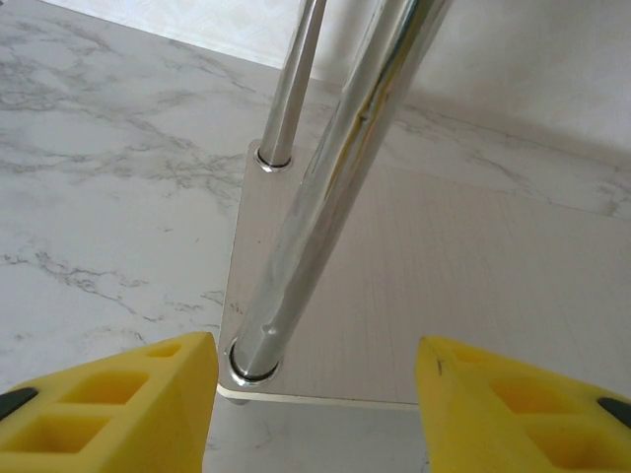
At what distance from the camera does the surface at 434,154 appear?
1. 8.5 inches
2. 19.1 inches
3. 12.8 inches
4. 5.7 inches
2
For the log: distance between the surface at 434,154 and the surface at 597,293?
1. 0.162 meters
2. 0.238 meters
2
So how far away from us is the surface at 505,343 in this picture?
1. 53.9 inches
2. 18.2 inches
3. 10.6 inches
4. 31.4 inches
3
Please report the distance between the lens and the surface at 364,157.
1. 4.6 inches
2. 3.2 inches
2
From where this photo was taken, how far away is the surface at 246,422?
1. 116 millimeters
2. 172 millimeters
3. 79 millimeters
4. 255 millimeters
4
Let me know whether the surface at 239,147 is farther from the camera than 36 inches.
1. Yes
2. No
2
